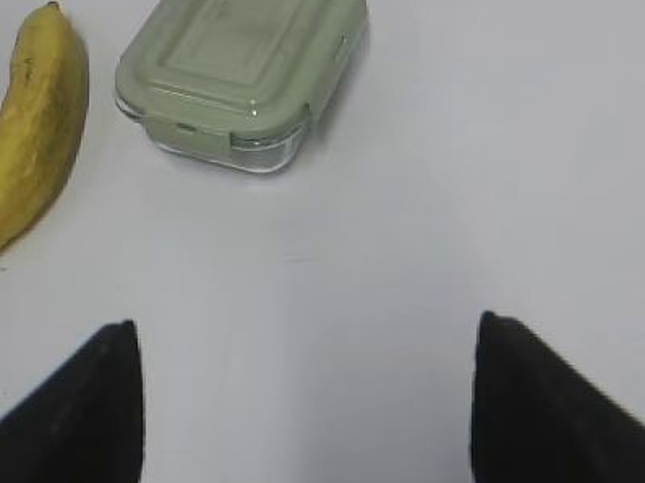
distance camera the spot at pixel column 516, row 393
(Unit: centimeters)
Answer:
10.0
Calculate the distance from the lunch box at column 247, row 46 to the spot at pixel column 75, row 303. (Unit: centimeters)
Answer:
15.2
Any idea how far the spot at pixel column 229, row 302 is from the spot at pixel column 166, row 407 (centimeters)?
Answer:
5.8
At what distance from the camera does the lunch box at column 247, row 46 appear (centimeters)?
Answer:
39.4
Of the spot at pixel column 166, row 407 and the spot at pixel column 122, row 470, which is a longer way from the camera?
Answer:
spot at pixel column 166, row 407
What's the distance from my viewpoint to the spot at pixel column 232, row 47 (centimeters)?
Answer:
39.4
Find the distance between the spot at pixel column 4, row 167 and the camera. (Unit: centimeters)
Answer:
38.7
